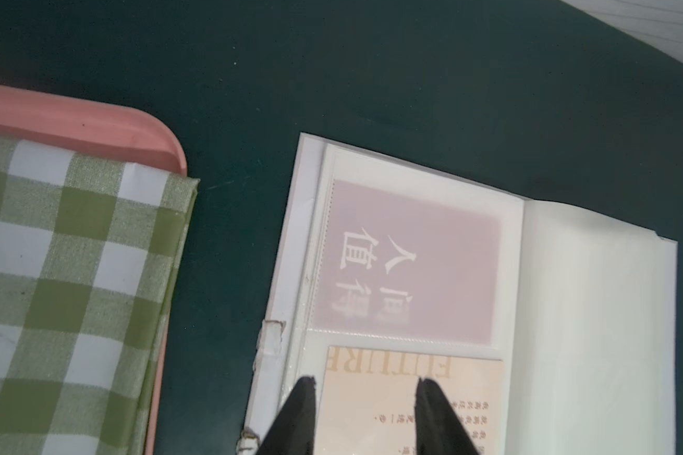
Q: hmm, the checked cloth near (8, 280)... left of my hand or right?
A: left
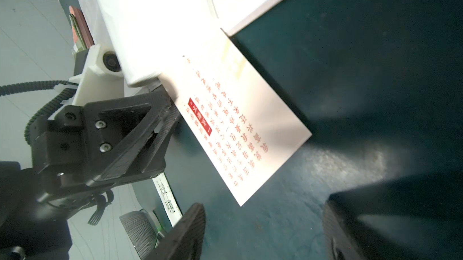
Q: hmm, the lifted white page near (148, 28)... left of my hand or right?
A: left
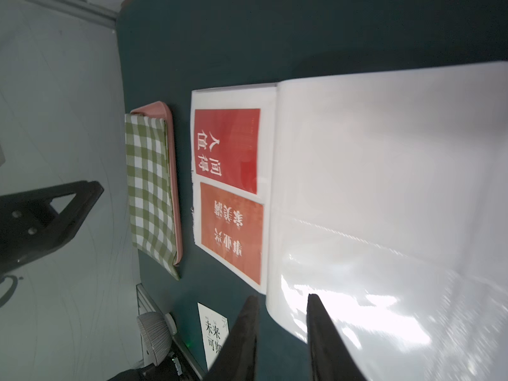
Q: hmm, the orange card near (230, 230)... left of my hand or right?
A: left
